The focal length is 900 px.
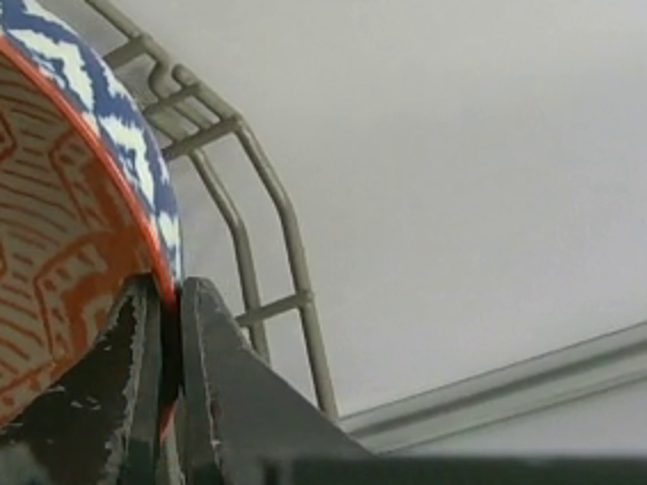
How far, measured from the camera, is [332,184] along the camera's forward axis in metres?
0.39

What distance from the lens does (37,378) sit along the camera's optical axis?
0.558 ft

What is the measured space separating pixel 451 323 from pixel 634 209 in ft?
0.45

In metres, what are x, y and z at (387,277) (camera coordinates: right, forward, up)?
(0.032, 0.485, -0.018)

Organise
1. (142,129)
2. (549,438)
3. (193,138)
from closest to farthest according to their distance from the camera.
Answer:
1. (142,129)
2. (193,138)
3. (549,438)

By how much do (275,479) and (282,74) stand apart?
28.5cm

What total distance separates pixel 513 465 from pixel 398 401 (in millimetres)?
653

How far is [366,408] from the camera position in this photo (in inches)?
27.13

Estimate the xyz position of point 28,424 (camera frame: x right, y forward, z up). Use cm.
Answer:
(-2.9, 8.5, -1.8)

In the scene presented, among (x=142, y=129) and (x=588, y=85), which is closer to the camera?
(x=142, y=129)

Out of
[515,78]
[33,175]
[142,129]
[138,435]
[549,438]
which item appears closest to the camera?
[138,435]

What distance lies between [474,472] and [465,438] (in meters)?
0.65

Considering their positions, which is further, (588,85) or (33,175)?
(588,85)

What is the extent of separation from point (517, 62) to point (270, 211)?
0.395 ft

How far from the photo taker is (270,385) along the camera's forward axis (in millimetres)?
99

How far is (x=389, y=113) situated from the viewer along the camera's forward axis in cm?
34.9

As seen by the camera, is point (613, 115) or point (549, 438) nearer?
point (613, 115)

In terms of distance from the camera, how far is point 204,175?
322mm

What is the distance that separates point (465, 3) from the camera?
30.2 centimetres

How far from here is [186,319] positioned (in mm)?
120

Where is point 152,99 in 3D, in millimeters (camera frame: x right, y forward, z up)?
(-57, 292, 48)

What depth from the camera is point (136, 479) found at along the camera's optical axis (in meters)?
0.07

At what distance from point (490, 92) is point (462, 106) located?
0.037ft
